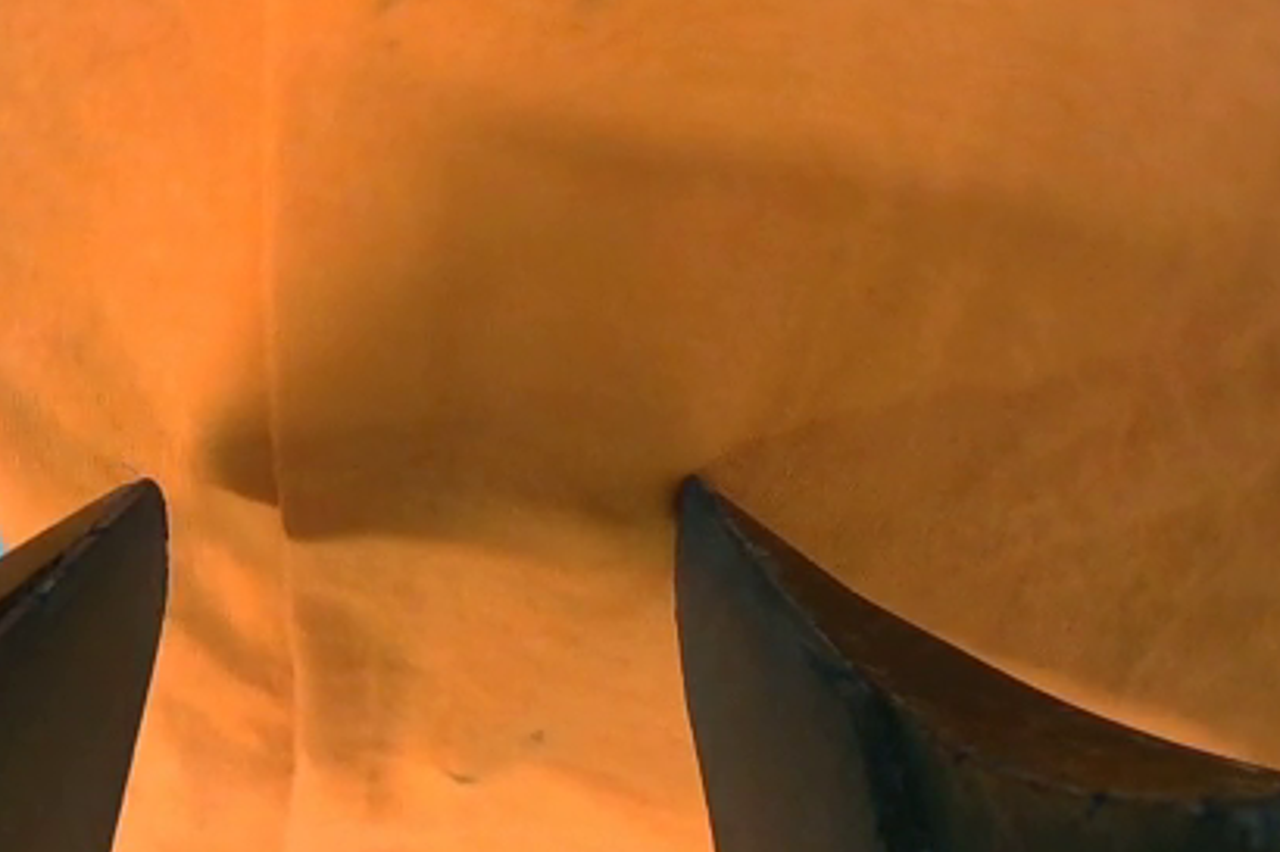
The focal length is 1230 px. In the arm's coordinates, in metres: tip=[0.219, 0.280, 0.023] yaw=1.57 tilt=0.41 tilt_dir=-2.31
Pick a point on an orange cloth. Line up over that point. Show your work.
Orange cloth: pixel (429, 88)
Going straight down, the gripper lands at: (419, 504)
Offset right in the image ≈ 0.001 m
Offset up in the image ≈ 0.052 m
Image right, in the arm's axes = (cos(yaw), sin(yaw)) = (cos(1.57), sin(1.57)) = (0.001, 1.000)
Image up, in the arm's axes = (-sin(yaw), cos(yaw)) = (-1.000, 0.001)
Move = offset right · image right + offset up · image up = 0.001 · (0.001, 1.000) + 0.052 · (-1.000, 0.001) = (-0.052, 0.001) m
Target = tip + move = (0.219, 0.280) + (-0.052, 0.001) = (0.167, 0.281) m
Length of the move = √((-0.052)² + 0.001²) = 0.052 m
Lined up before moving (within 0.02 m)? 0.052 ≥ 0.02, so no
